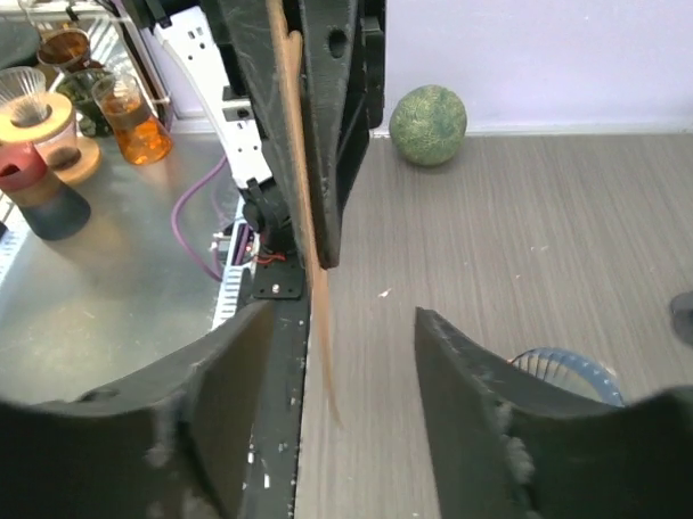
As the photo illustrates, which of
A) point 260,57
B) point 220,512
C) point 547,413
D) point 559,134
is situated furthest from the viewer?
point 559,134

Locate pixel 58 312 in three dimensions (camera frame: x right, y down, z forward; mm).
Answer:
(-407, 75, 627)

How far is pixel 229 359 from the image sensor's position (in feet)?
0.34

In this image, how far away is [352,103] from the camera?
0.20m

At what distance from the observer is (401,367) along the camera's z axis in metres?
0.56

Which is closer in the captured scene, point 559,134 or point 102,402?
point 102,402

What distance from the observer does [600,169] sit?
72.0cm

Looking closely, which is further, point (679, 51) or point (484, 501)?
point (679, 51)

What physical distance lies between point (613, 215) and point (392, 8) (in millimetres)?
462

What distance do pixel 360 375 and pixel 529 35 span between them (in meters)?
0.59

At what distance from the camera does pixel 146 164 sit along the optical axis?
78.7cm

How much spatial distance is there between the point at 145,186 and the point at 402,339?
1.666ft

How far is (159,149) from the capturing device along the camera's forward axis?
0.79 metres

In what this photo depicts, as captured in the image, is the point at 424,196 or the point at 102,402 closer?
the point at 102,402

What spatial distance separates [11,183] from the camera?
60.9 cm

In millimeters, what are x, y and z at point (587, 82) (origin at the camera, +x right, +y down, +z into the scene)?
(422, -310, 775)

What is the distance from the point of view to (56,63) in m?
0.84

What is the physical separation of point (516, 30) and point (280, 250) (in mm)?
511

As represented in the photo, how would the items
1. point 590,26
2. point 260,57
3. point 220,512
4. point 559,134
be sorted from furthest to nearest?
point 559,134
point 590,26
point 260,57
point 220,512

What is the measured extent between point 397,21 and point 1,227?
712 mm

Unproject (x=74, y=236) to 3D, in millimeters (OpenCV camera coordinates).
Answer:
(-431, -37, 703)

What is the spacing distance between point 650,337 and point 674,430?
24.99 inches

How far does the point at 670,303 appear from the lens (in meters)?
0.58
